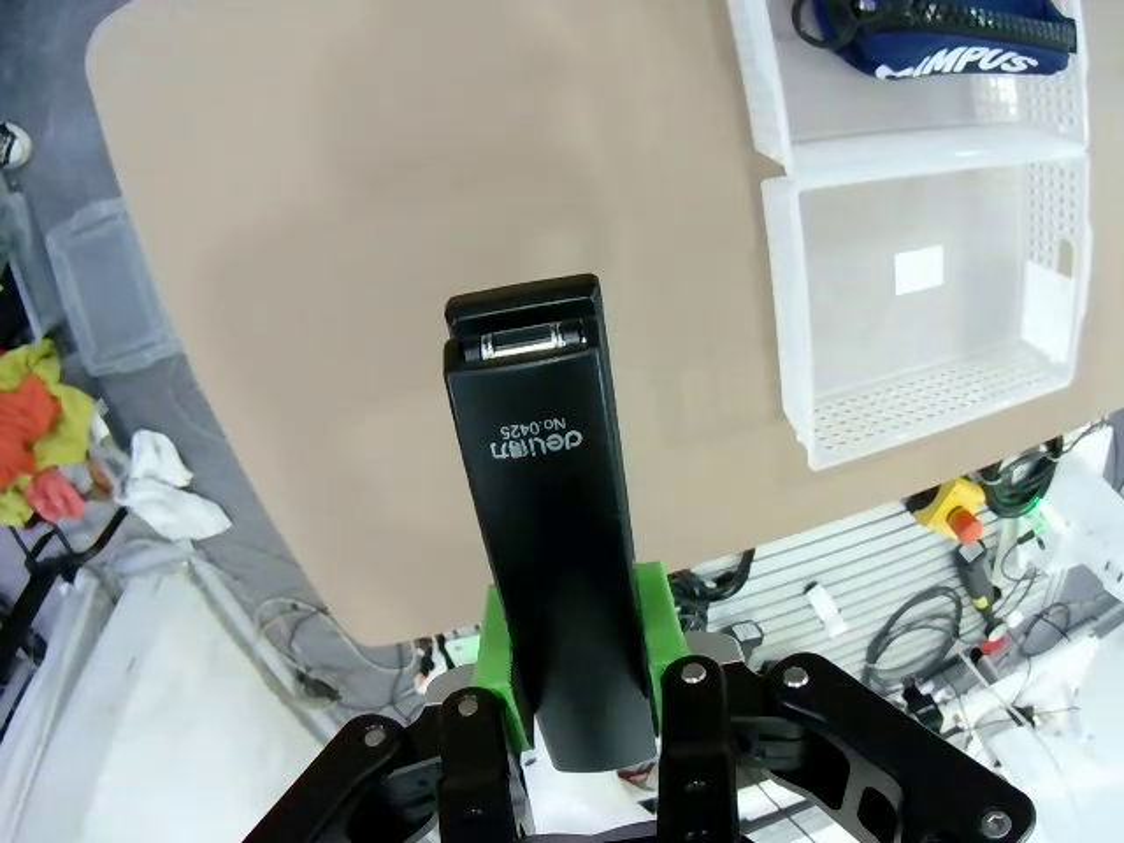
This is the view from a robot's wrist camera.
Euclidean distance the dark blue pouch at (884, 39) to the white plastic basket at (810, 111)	0.09 metres
